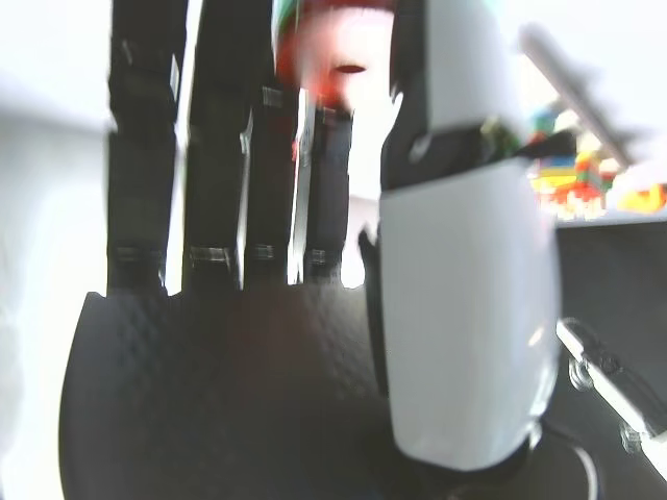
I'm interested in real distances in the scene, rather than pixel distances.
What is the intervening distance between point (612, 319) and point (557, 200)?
1.867 ft

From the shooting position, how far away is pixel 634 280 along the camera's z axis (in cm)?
63.3

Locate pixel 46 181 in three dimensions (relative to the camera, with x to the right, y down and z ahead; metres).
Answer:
(-0.264, -0.071, 0.289)

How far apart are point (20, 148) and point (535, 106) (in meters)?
0.39

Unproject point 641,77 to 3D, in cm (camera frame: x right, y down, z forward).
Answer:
(16.0, -9.5, 16.4)

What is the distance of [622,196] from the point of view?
1.272 ft

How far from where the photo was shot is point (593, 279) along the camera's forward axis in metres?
0.67

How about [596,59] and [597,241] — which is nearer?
[596,59]

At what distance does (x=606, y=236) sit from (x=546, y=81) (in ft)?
2.20

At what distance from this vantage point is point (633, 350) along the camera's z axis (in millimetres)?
628

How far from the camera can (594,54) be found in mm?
148

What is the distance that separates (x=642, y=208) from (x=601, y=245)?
346mm

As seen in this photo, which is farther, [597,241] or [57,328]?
[597,241]

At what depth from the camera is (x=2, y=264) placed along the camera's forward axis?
0.28 m

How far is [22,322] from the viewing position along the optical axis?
300mm

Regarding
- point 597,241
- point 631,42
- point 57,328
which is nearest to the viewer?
point 631,42

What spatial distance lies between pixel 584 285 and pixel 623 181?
1.344 ft

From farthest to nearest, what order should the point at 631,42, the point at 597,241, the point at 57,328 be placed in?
the point at 597,241 → the point at 57,328 → the point at 631,42

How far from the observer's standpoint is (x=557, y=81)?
0.530ft

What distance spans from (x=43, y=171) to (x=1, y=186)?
33mm

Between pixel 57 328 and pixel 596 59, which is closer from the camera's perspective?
pixel 596 59

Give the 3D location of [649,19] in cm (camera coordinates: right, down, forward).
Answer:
(12.8, -9.8, 12.6)

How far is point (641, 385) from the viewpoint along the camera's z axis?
248mm
